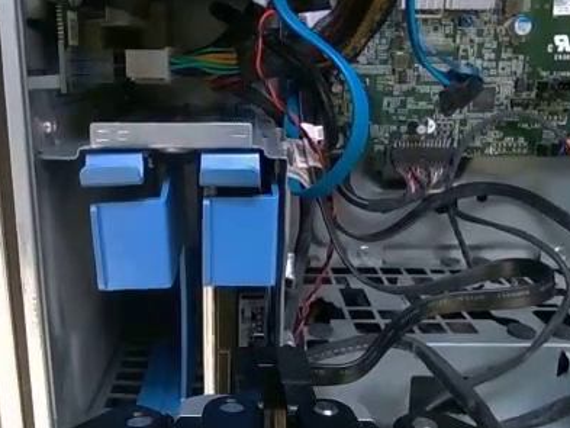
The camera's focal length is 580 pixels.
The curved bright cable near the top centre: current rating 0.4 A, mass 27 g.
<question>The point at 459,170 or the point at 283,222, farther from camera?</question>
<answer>point at 459,170</answer>
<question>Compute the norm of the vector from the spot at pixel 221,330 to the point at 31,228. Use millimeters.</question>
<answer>64</answer>
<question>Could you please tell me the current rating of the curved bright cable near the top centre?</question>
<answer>Its current rating is 0.4 A.</answer>
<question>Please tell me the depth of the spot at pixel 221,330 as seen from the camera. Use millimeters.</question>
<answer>174</answer>
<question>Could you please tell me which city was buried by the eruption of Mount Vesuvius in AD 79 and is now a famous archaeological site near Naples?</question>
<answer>The city was Pompeii.</answer>
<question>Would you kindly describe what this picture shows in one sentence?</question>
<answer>It shows the inside of an open computer case, with two blue plastic holders on the left, a green circuit board at the upper right, and many loose cables.</answer>
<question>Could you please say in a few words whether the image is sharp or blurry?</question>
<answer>Slightly soft, but fairly clear.</answer>
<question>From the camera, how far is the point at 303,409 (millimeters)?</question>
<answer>117</answer>
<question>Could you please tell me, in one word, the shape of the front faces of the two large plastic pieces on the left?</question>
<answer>Rectangular</answer>
